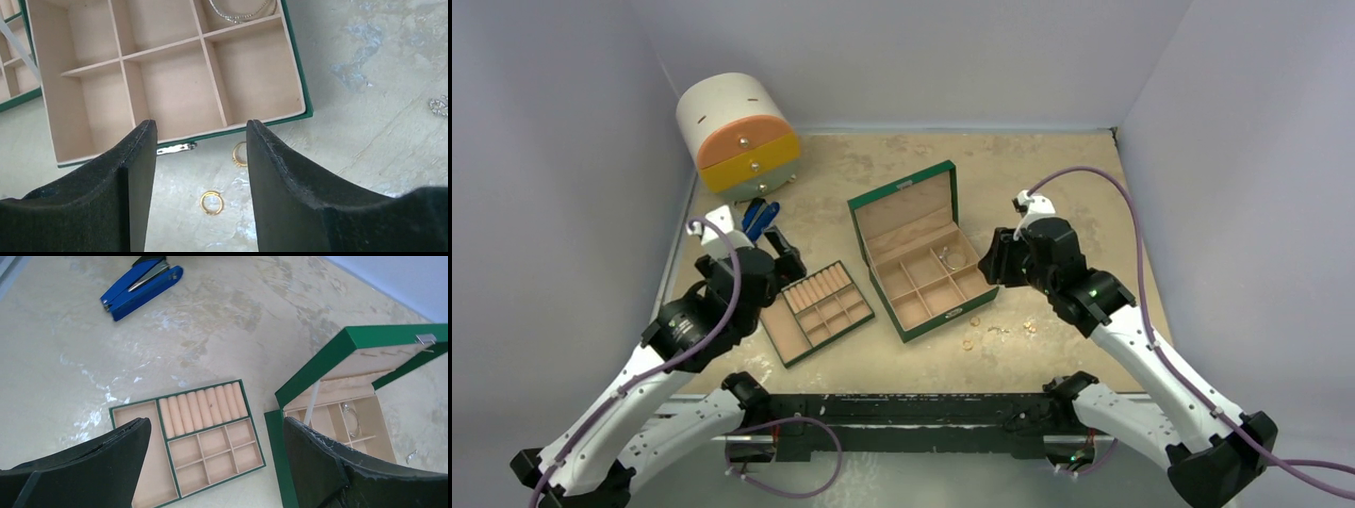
Question: Depth estimate for the green box at pixel (171, 81), please.
[A] 4 cm
[B] 34 cm
[C] 16 cm
[D] 8 cm
Answer: B

Question: which way to nudge the arm for the green box at pixel (171, 81), left or right
[A] left
[B] right
Answer: A

